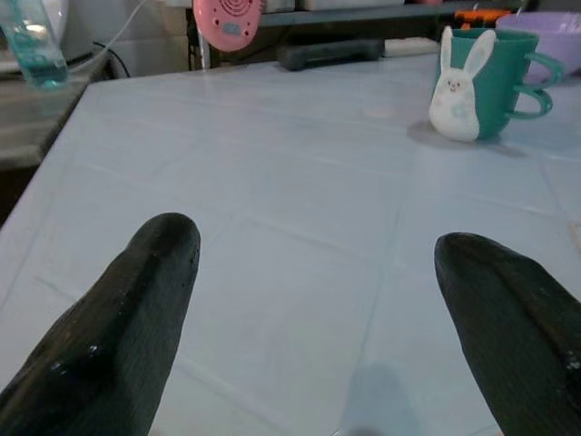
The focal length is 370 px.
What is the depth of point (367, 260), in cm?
21.6
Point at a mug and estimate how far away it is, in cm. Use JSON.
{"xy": [481, 84], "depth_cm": 31.6}
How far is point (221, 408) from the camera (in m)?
0.15
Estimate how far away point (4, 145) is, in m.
0.40
